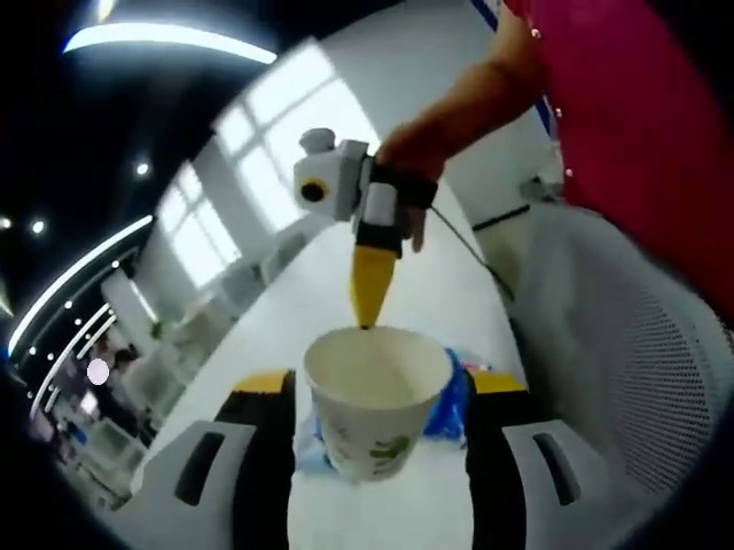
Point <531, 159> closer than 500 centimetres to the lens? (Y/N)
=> Y
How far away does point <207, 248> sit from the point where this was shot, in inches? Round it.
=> Roughly 123 inches from the viewpoint.
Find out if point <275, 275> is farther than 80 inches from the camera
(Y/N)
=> N
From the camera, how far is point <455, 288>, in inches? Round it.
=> Somewhere near 20 inches.
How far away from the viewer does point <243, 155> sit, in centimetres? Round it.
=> About 239 centimetres from the camera.
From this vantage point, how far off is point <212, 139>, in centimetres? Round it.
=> Point <212, 139> sits about 231 centimetres away.
